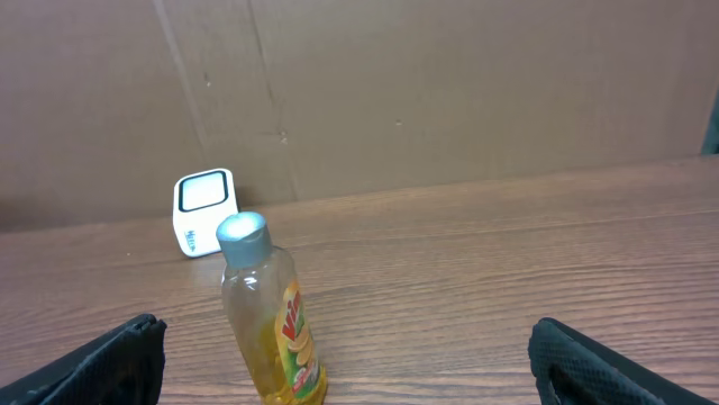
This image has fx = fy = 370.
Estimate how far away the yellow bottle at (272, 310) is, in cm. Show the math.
True span ≈ 4.8 cm
Edges: (230, 323), (302, 302)
Span in pixels = √((302 - 230)² + (323 - 302)²) = 75 px
Distance = focal length × true span / span in pixels = 370 × 4.8 / 75 = 23.7 cm
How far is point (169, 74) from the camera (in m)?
0.585
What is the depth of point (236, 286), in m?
0.229
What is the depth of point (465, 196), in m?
0.575
